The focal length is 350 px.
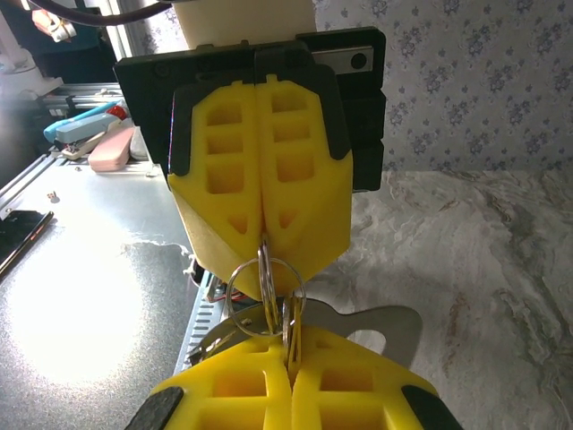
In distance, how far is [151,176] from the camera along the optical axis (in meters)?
0.708

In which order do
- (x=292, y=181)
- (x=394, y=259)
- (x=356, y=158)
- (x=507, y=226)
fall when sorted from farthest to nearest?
(x=507, y=226), (x=394, y=259), (x=356, y=158), (x=292, y=181)

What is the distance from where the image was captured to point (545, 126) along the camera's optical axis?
0.684 m

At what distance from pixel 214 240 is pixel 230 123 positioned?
40mm

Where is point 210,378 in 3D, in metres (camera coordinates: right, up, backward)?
(-0.015, -0.032, -0.068)

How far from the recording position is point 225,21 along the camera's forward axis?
0.131 meters

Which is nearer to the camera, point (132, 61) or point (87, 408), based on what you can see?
point (132, 61)

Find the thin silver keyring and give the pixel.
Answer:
[265,288]

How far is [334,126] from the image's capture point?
99mm

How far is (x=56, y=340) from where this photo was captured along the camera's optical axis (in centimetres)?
42.1

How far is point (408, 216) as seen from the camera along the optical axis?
582 mm

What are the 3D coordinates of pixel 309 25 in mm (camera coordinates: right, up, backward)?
(8, 74, -136)

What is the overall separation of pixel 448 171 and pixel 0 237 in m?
0.801

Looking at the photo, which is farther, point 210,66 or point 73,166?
point 73,166

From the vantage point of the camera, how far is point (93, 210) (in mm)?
628

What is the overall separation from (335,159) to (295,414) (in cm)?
6.1

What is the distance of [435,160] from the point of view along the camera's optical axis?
29.11 inches

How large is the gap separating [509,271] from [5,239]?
0.764 meters
